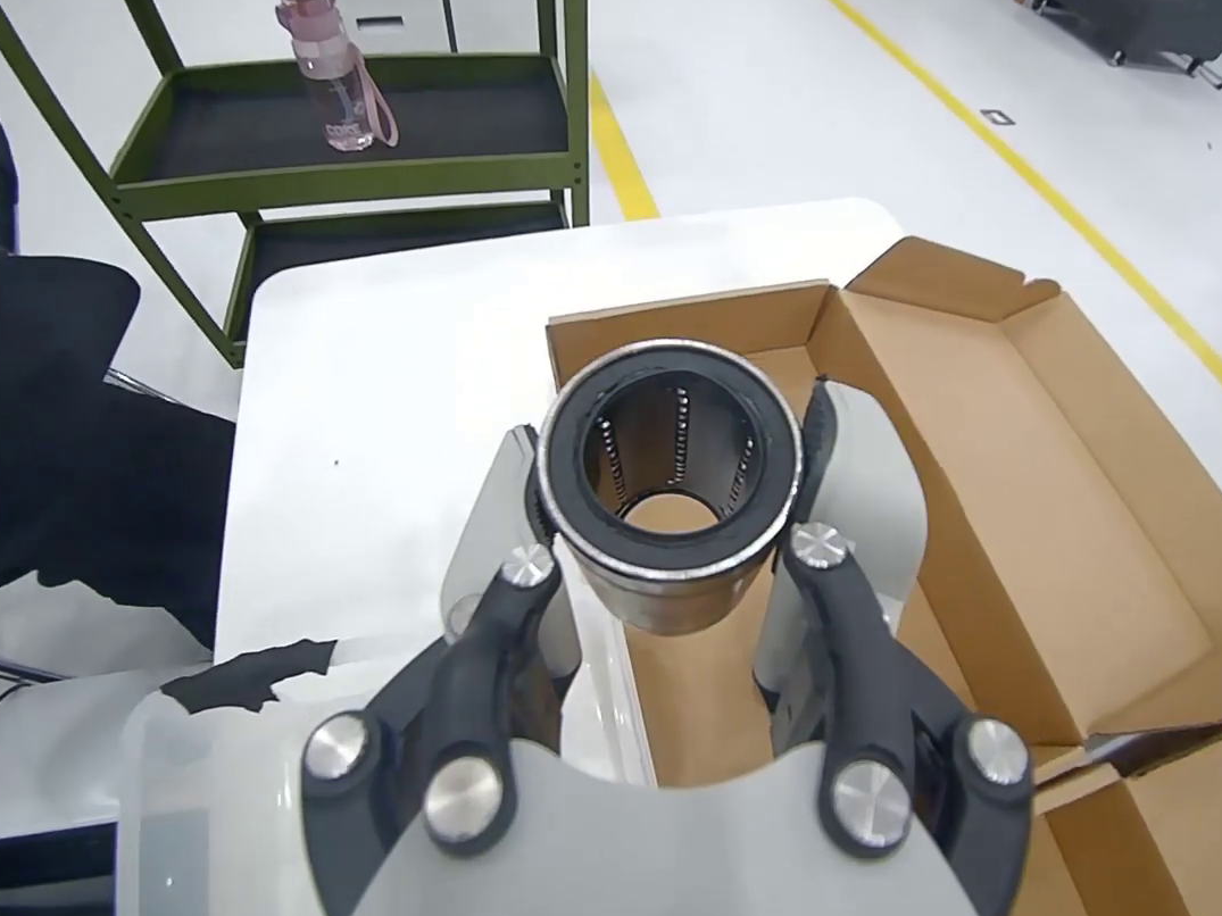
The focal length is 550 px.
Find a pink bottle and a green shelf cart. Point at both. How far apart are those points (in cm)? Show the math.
Pink bottle: at (349, 105), depth ~ 80.2 cm
Green shelf cart: at (223, 138), depth ~ 80.3 cm
Difference in the image plane ~ 21.2 cm
Depth difference = 80.3 - 80.2 = 0.1 cm
Straight-line distance = sqrt(difference in the image plane**2 + depth difference**2) = sqrt(21.2**2 + 0.1**2) = 21.2 cm
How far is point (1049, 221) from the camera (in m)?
1.716
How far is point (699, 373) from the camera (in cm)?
11.7
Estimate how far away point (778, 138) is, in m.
1.807
